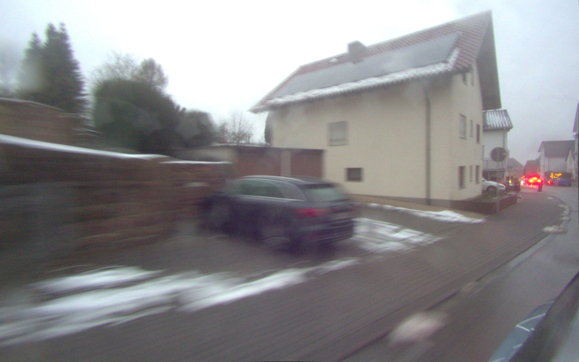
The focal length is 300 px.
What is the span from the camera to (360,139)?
1626 cm

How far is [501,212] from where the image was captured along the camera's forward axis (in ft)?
42.1

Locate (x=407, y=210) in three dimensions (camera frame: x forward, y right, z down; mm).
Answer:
(11936, 4869, 1274)

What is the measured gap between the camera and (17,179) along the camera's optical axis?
4.52 m

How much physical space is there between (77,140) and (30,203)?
14.8 ft

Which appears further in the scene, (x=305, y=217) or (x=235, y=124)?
(x=235, y=124)

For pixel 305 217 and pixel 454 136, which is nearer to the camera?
pixel 305 217

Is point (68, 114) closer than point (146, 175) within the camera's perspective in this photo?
No

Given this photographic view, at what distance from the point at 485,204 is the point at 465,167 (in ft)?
13.2

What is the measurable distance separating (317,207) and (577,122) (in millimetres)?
74288

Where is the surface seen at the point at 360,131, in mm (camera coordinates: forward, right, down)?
(16220, 4036, -2427)

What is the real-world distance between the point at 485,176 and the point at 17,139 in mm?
28061

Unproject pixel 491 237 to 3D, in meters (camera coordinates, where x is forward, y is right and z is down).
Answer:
(7.60, 5.22, 1.46)

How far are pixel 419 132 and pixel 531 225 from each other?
5979 millimetres

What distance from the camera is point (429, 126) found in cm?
1382

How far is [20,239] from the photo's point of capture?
4.39 metres

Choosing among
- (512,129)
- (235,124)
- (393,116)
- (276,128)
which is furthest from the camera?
(235,124)

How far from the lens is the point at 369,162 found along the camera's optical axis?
16.0 metres

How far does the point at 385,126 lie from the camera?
15.3 metres

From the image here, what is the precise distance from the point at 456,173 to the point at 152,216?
13.2 m

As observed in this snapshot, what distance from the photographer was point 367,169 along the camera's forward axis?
633 inches

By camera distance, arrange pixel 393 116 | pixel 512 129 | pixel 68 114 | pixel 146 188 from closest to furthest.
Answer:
pixel 146 188, pixel 68 114, pixel 393 116, pixel 512 129

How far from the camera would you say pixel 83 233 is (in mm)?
5055
